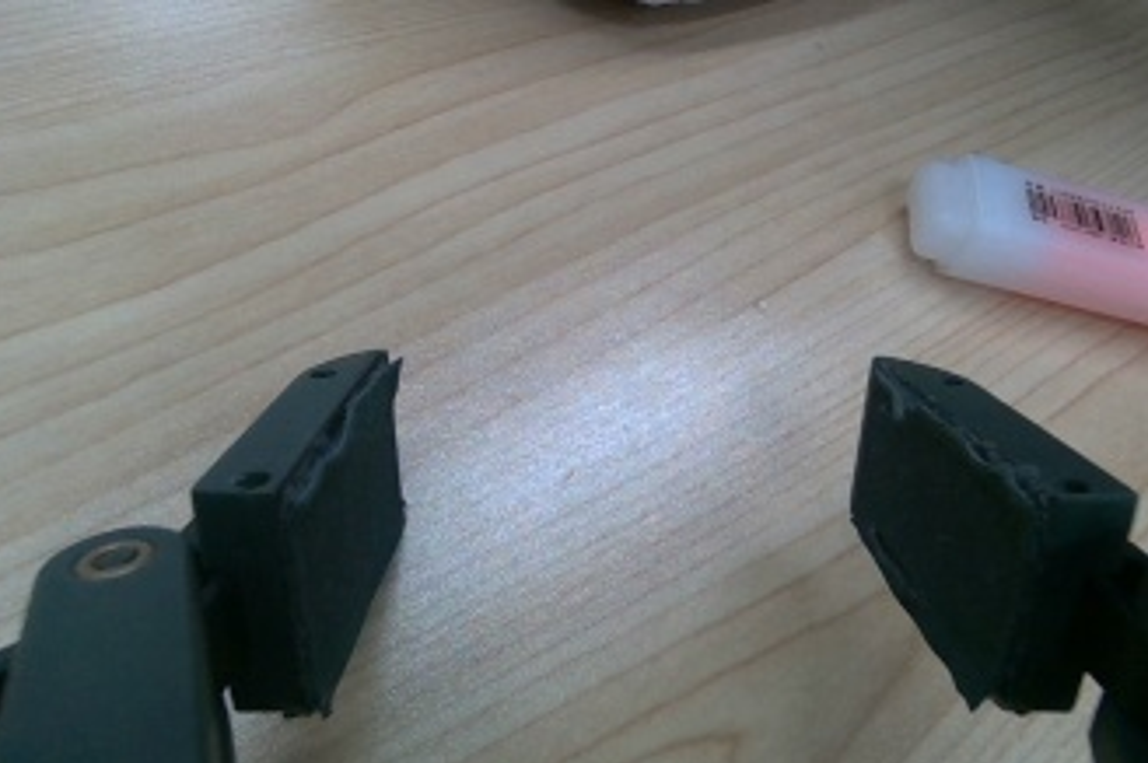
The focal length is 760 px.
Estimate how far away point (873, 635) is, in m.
0.110
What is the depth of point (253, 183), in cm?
12.8
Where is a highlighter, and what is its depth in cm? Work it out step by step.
Location: (1121, 264)
Edge pixels: (1106, 312), (1133, 203)
Apparent size = sqrt((1133 - 1106)**2 + (312 - 203)**2) = 112 px
Actual size ~ 2.2 cm
Depth = focal length * actual size / apparent size = 760 * 2.2 / 112 = 14.9 cm
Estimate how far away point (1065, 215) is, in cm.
14.1
